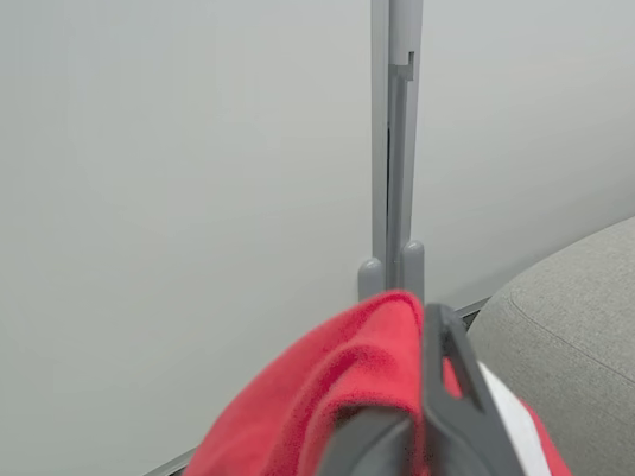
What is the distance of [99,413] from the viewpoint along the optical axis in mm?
647

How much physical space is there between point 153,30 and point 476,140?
0.460 m

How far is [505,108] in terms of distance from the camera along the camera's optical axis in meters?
0.827

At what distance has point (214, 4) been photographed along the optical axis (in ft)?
1.861

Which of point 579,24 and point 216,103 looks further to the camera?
point 579,24

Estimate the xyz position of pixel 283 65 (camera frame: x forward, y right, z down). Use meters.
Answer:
(0.624, -0.032, -0.175)

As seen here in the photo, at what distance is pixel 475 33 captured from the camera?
74.6cm

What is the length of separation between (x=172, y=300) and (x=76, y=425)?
160 mm

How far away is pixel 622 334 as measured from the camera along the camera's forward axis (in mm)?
441

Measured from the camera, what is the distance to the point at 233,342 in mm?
712

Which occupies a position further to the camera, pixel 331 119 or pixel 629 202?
pixel 629 202

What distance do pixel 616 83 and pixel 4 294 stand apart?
3.088 ft

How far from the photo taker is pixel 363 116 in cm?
70.2

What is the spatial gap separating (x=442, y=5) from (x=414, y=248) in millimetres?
322

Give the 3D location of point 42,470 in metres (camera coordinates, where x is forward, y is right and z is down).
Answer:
(0.635, -0.280, 0.240)

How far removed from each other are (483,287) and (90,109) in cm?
66.9

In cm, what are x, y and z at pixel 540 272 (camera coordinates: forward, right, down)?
(55.6, 22.4, 3.4)

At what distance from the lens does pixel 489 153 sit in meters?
0.850

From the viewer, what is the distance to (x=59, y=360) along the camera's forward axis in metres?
0.604

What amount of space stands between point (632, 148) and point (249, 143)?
81.6 centimetres

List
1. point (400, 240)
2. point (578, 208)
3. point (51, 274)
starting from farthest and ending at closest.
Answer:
point (578, 208) → point (400, 240) → point (51, 274)

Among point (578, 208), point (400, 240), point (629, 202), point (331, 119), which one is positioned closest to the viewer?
point (331, 119)

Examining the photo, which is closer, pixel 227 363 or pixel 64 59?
pixel 64 59
